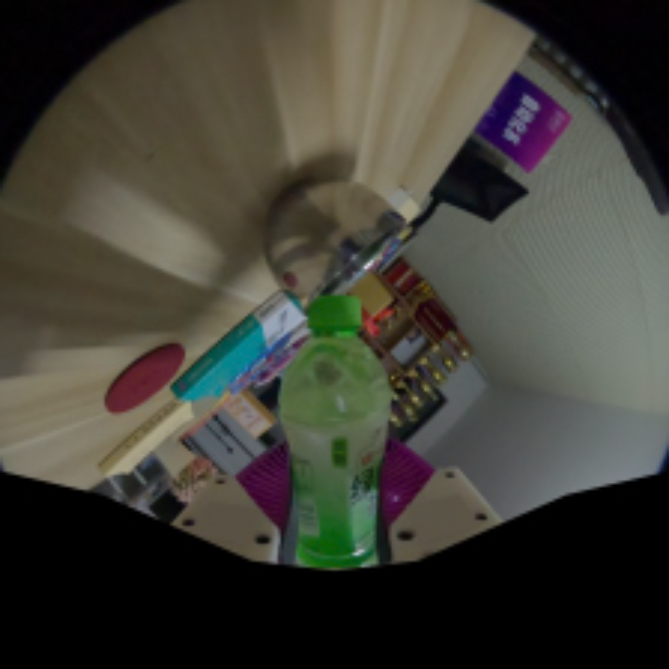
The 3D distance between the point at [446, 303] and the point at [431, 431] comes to 1.83 m.
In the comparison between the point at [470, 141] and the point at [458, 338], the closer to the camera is the point at [470, 141].
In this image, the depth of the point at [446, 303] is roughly 3.09 m.
